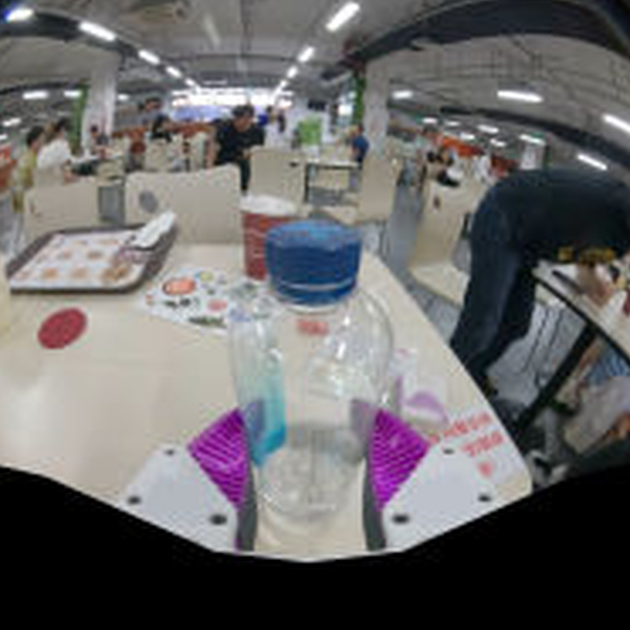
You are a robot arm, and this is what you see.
[request] How far does the camera sit from point 292,187? Round it. Reply in plain English.
[reply] The camera is separated from point 292,187 by 1.7 m.
[request] What is the distance between the camera and point 225,323? Round it. Reply in plain English.
[reply] Point 225,323 appears at a camera distance of 0.4 m.
[request] Camera-to-point 519,106 range? Round it. Reply in plain English.
[reply] Looking through the camera, point 519,106 is about 4.0 m away.
[request] In this picture, how far from the camera is point 282,82? Round it. Reply in plain English.
[reply] Point 282,82 lies at roughly 5.7 m from the camera.
[request] Tell me which of point 387,62 and point 269,140 is more distant from the lens. Reply in plain English.
[reply] Given point 387,62 and point 269,140, the farther one from the lens is point 387,62.
[request] Depth to point 242,79, please. Round it. Reply in plain English.
[reply] By my estimate, point 242,79 is 5.4 m from the camera.
